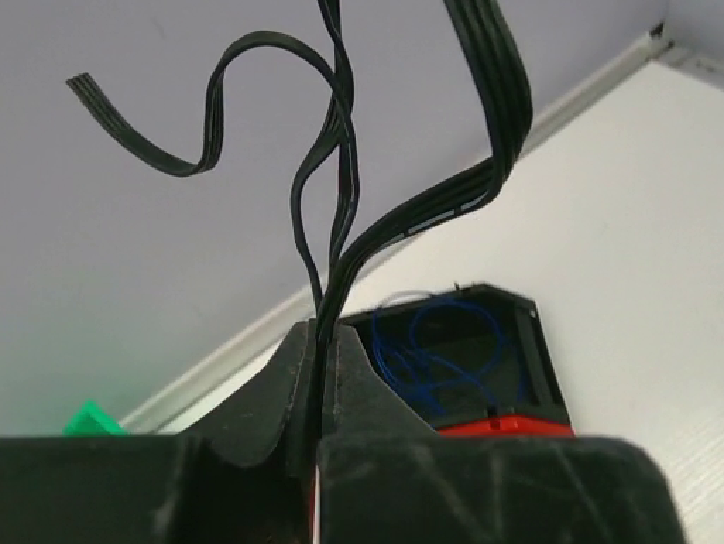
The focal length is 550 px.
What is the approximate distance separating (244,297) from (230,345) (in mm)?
65

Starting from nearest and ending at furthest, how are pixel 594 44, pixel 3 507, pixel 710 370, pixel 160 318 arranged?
pixel 3 507, pixel 710 370, pixel 160 318, pixel 594 44

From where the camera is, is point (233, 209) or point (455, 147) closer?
point (233, 209)

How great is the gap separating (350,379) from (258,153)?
17.19 inches

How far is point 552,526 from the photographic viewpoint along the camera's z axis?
0.100 ft

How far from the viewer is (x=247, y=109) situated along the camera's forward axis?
1.556 feet

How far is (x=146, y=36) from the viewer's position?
395 millimetres

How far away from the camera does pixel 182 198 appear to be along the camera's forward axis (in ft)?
1.621

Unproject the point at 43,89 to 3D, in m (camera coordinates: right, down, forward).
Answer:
(-0.225, -0.128, 0.380)

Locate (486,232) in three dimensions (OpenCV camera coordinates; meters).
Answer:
(0.135, -0.043, 0.605)

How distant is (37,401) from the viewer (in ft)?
1.793

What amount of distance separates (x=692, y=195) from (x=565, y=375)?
22.9 centimetres

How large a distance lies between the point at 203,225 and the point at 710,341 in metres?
0.460

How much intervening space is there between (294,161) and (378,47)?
131mm

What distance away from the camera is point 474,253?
1.949ft

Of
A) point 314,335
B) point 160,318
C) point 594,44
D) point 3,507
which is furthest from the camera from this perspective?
point 594,44

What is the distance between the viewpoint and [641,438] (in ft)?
1.459

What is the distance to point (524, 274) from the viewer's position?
56.0cm

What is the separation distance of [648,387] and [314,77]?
1.283 feet

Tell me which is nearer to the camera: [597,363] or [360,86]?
[597,363]

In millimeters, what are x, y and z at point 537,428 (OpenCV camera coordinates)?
(131, 117, 415)

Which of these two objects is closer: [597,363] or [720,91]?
[597,363]

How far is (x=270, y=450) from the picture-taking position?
0.219 ft
